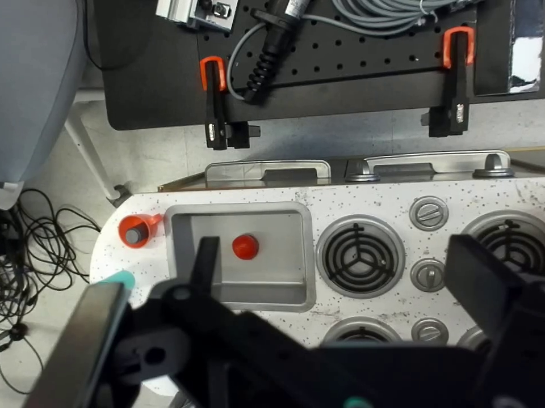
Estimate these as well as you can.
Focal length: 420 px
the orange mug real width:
6 cm
